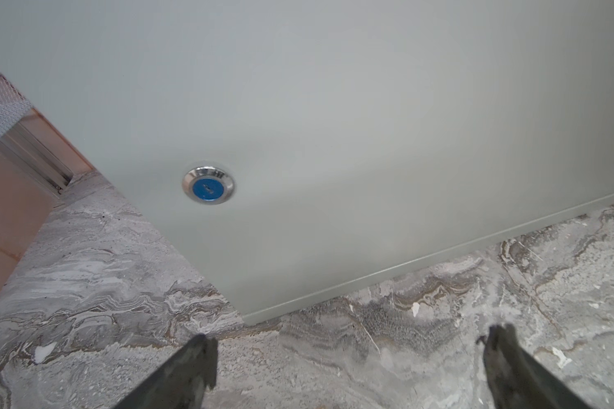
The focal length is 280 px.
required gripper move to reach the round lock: 7.5 centimetres left, 2.0 centimetres up, 7.8 centimetres forward
